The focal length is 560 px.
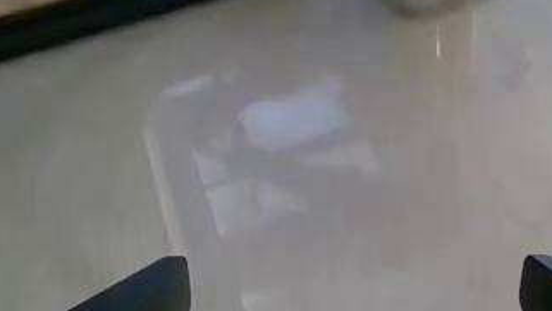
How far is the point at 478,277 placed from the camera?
0.333m

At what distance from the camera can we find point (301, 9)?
0.597 m

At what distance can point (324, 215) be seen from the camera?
1.281 feet

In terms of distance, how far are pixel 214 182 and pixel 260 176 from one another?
36 mm

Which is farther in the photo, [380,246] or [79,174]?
[79,174]

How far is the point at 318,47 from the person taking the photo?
1.776 feet

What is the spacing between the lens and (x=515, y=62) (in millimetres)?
475

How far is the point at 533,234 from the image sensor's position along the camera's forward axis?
34.8cm

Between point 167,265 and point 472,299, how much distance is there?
27.0 centimetres

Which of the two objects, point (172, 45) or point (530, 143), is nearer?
point (530, 143)

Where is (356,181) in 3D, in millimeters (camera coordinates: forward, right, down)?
(408, 60, 19)

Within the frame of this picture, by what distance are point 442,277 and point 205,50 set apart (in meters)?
0.341

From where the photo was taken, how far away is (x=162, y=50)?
0.582m

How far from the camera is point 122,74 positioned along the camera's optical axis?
562 mm

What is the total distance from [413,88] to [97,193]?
274mm

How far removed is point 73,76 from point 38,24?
0.117m

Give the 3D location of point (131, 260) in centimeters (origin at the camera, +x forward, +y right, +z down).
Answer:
(39.1, -10.0, 7.4)

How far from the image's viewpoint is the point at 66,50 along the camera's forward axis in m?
0.614

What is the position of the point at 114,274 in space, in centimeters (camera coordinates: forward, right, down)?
(38.5, -11.0, 8.2)

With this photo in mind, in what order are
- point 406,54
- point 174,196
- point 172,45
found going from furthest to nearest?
point 172,45 > point 406,54 > point 174,196

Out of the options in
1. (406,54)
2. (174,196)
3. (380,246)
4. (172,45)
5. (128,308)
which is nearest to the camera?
(128,308)

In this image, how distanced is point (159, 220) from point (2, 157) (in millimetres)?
181
